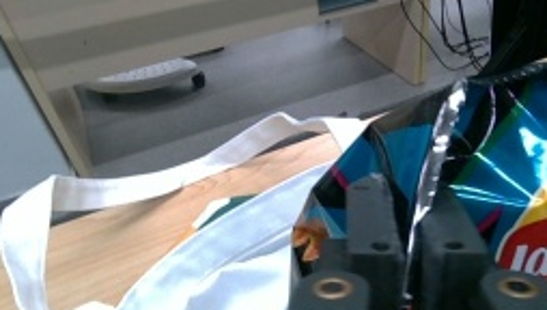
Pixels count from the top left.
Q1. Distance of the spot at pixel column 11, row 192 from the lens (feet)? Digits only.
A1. 4.6

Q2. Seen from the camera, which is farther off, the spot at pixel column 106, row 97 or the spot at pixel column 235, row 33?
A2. spot at pixel column 106, row 97

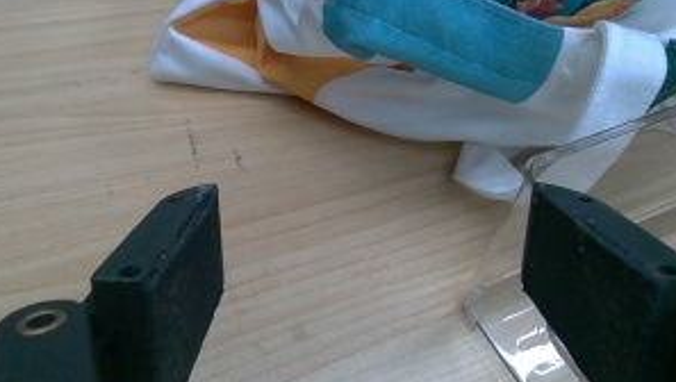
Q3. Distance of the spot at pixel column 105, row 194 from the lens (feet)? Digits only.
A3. 0.8

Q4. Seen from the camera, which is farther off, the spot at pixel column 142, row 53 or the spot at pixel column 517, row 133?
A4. spot at pixel column 142, row 53

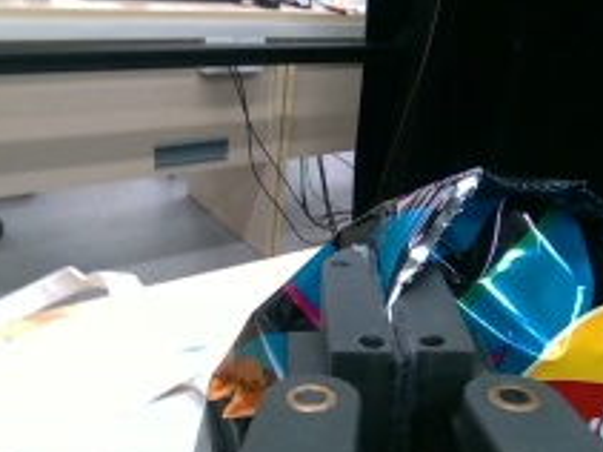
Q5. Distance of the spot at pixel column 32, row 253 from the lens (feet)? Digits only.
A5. 6.2

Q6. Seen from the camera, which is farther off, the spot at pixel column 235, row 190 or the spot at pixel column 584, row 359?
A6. spot at pixel column 235, row 190

